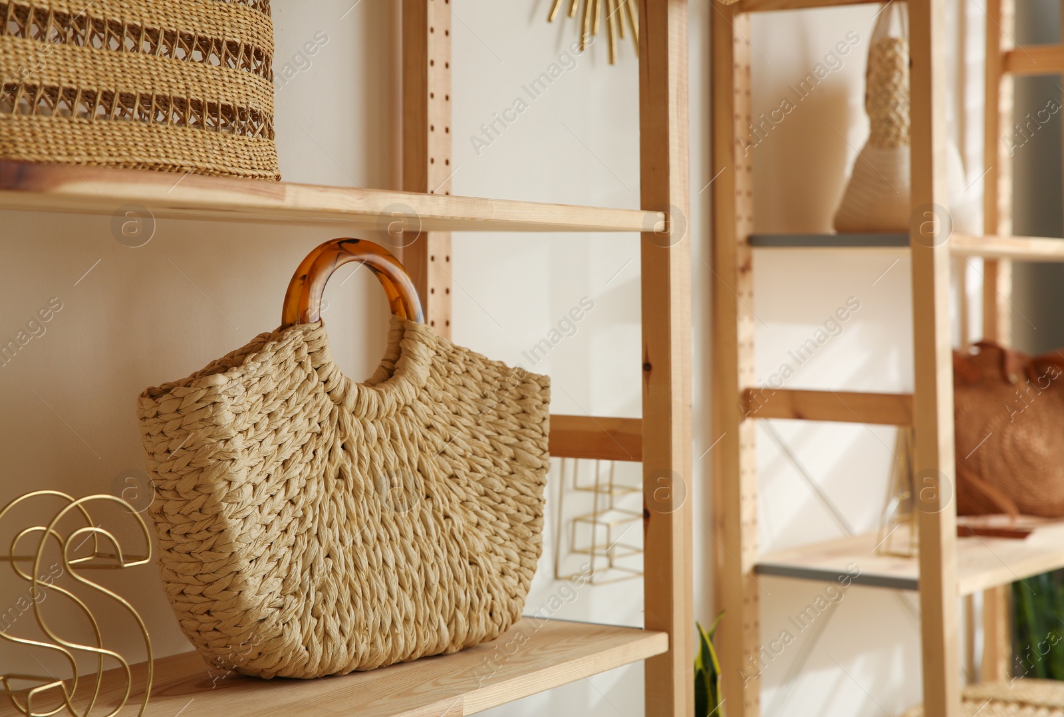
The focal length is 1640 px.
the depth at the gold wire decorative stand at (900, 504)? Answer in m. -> 2.631
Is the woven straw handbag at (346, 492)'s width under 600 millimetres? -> yes
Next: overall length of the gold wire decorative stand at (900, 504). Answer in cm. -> 20.3
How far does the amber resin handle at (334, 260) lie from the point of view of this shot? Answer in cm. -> 149.4
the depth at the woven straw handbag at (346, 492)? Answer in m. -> 1.471
